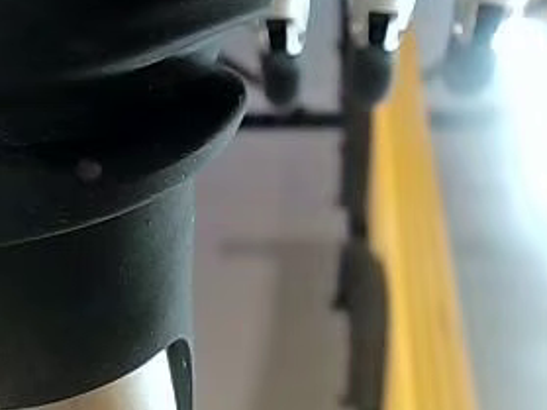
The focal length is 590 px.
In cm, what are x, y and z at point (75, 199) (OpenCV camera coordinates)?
(-2.0, -0.1, 6.2)

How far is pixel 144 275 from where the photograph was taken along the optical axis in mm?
75

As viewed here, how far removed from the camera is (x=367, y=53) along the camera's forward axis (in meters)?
0.17

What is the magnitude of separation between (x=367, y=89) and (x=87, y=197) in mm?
126

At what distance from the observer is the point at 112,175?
0.06 meters

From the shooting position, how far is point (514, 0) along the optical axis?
0.471 feet

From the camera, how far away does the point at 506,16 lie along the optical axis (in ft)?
0.48

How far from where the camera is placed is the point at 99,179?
0.206 ft

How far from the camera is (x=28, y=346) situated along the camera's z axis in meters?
0.07

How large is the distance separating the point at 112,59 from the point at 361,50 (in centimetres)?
11.8

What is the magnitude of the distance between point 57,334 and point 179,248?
0.02 metres

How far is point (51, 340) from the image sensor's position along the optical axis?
72 mm

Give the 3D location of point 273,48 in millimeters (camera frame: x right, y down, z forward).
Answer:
(0, -46, 172)

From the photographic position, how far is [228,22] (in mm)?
70

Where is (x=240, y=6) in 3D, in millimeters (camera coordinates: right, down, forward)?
(-4, -24, 71)
